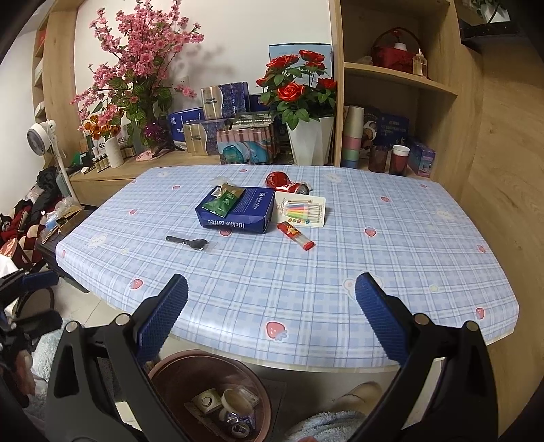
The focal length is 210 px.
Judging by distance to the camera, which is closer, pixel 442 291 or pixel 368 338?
pixel 368 338

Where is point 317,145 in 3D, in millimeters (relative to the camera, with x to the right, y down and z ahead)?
(150, -244, 668)

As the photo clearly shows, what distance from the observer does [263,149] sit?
69.7 cm

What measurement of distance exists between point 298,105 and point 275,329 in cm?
59.3

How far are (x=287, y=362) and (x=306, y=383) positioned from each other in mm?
482

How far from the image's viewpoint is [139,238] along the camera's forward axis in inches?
16.22

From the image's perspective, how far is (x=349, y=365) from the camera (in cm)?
20.5

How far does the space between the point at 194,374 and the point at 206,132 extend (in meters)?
0.920

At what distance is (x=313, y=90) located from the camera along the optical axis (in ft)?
1.895

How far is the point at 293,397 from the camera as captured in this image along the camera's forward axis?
0.487m

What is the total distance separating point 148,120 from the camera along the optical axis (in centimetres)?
95.5

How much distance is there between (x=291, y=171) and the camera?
2.140 ft

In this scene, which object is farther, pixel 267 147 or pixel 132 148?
pixel 132 148

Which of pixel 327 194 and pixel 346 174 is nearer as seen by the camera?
pixel 327 194

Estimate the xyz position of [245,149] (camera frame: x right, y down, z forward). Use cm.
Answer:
(-9.6, -24.3, 71.1)

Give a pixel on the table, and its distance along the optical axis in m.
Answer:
(396, 266), 0.316 m

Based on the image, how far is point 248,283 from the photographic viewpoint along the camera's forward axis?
31.5 cm

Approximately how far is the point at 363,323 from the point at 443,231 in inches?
13.01
